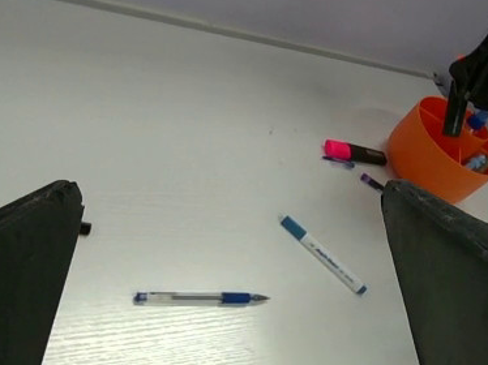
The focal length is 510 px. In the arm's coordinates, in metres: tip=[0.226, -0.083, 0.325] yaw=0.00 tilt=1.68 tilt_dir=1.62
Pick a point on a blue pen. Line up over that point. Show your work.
Blue pen: pixel (242, 299)
Spot straight below the gripper: below the picture
Offset right in the picture ≈ 0.148 m
Offset up in the picture ≈ 0.148 m
Picture right, in the arm's axes = (cos(yaw), sin(yaw)) = (cos(0.00), sin(0.00)) = (1.000, 0.000)
Picture up, in the arm's axes = (-sin(yaw), cos(yaw)) = (0.000, 1.000)
Move = offset right × picture right + offset up × picture up = 0.148 × (1.000, 0.000) + 0.148 × (0.000, 1.000) = (0.148, 0.148) m
New position = tip + move = (0.226, -0.083) + (0.148, 0.148) = (0.374, 0.065) m
Length of the move = √(0.148² + 0.148²) = 0.209 m
Lined up before the move (within 0.02 m)? 0.209 ≥ 0.02, so no
